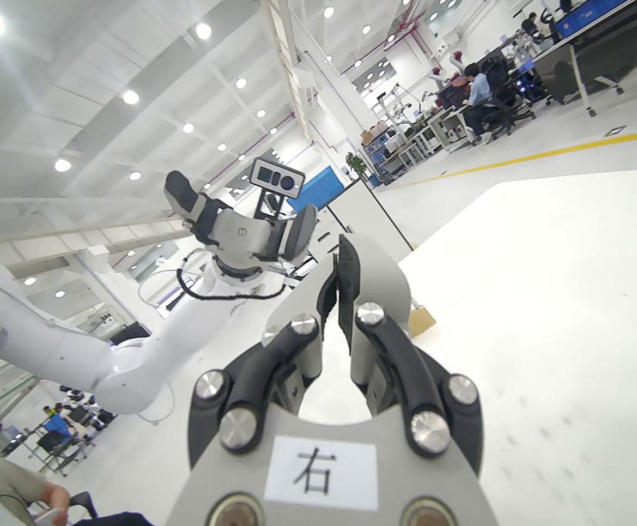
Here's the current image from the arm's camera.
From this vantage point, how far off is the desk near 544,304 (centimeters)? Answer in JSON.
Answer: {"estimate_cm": 27.0}
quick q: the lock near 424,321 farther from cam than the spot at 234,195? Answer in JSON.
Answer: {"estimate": false}
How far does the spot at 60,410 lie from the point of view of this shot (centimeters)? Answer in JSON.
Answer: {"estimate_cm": 443.4}
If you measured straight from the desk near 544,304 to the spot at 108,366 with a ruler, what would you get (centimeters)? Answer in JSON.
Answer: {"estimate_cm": 64.5}
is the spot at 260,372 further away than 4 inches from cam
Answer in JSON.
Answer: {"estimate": false}
